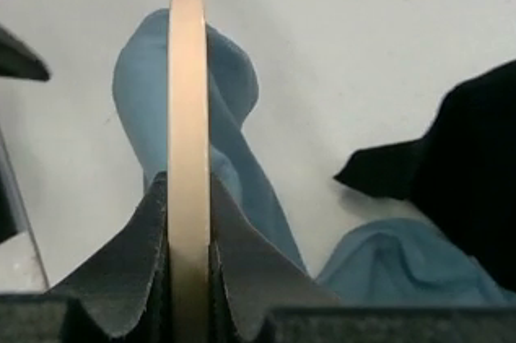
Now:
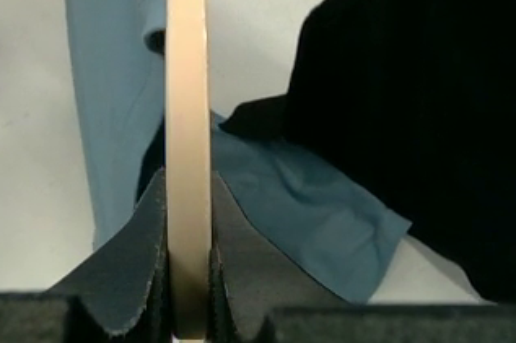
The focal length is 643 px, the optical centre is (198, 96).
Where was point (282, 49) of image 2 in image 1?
[426, 75]
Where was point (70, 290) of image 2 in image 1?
on the gripper
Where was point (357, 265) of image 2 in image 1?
out of view
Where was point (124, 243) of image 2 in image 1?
on the gripper
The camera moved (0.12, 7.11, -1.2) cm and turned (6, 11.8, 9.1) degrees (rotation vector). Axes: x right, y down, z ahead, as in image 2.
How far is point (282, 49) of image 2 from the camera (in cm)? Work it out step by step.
Match in image 1: (426, 75)
Lens distortion: small
With the camera's turn undone = (426, 75) rotated by (-6, -11.8, -9.1) degrees = (285, 118)
Disparity in y = 118 - 49 = 69 px
Pixels from centre = 118 - 96 = 22 px
Depth = (focal length * move down - pixels from centre * move ahead) / disparity = (643 * 7.11 - 22 * (-1.2)) / 69 = (4571.73 - (-26.4)) / 69 = 4598.13 / 69 = 66.6 cm
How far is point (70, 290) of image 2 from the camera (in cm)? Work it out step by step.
Match in image 1: it moves with the camera, so can't triangulate
Depth by eye ~ 8.3 cm
